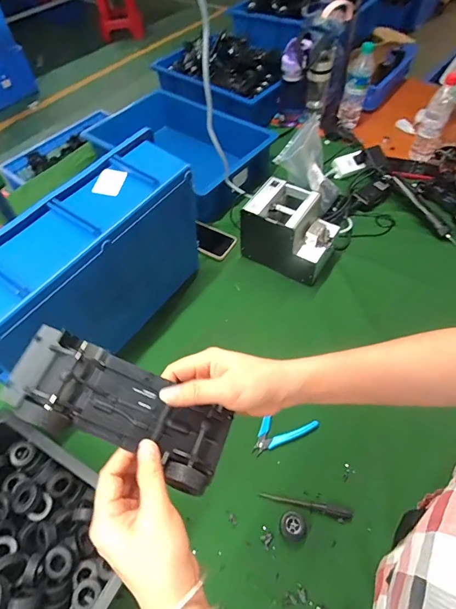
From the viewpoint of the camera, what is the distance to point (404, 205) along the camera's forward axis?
0.946m

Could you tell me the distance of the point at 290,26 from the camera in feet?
3.878

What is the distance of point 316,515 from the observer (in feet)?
1.834

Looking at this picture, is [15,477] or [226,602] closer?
[226,602]

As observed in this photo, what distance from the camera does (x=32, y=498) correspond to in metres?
0.535

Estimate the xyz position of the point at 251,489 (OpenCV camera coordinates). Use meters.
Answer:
(0.038, 0.294, 0.587)

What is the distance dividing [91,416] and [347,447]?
0.447 meters

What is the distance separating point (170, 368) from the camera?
347 mm

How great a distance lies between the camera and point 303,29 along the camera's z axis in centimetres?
113.4

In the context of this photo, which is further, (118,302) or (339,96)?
(339,96)

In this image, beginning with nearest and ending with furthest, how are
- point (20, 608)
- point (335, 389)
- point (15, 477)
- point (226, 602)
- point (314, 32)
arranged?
1. point (335, 389)
2. point (20, 608)
3. point (226, 602)
4. point (15, 477)
5. point (314, 32)

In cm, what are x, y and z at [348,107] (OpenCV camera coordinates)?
(38.9, -63.2, 118.4)

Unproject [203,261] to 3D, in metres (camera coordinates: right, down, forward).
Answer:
(-0.058, -0.101, 0.863)

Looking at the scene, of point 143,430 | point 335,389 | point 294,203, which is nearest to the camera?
point 143,430

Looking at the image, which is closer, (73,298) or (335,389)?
(335,389)

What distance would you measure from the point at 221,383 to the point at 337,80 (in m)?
1.136

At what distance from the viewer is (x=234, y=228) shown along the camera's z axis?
2.974 ft

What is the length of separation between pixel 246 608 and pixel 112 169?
67.1cm

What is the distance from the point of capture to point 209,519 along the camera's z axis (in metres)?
0.563

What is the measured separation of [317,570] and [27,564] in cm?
39.5

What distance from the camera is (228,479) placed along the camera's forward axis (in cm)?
59.4

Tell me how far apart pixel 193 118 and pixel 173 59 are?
0.945ft

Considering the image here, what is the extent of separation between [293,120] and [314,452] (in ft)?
3.518
